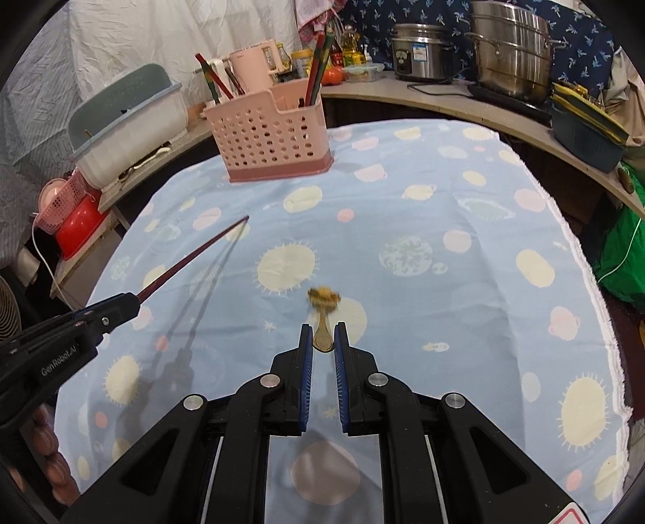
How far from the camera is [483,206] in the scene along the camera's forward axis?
24.1 centimetres

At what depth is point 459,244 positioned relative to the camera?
0.220m

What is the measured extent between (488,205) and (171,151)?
2.328 ft

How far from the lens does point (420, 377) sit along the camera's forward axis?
0.518ft

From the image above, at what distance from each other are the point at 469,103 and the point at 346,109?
0.492 metres

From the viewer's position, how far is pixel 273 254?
0.882ft

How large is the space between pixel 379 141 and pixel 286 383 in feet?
1.352

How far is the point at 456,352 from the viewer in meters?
0.160

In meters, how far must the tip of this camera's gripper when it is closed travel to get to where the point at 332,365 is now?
0.062

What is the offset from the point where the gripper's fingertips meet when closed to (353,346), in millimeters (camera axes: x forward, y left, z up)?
(58, -21, -22)

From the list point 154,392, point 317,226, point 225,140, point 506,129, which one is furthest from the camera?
point 506,129

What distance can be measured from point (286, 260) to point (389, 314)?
4.73 inches

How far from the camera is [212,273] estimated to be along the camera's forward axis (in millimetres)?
270

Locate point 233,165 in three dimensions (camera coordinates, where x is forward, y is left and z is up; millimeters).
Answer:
(383, 157, 182)

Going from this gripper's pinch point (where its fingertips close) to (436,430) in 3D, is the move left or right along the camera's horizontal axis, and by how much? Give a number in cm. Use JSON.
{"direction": "right", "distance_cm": 3.5}

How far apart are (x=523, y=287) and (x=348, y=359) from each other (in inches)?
7.38

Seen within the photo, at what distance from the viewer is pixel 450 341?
16.7 centimetres

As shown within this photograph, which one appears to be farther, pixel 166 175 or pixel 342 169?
pixel 166 175

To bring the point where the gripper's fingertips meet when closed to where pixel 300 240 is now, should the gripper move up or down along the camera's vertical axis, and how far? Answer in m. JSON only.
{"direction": "up", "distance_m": 0.071}

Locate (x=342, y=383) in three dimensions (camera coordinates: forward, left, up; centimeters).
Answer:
(8.2, -0.7, -4.0)

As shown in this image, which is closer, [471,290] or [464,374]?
[464,374]

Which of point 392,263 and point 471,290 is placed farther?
point 392,263

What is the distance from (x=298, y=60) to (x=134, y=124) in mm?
764

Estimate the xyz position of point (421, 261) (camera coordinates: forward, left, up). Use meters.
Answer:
(0.221, -0.090, 0.009)

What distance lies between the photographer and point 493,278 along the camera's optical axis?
187 mm

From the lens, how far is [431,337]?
0.174 metres

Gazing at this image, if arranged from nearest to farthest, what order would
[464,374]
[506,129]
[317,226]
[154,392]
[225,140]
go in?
[464,374] < [154,392] < [317,226] < [225,140] < [506,129]
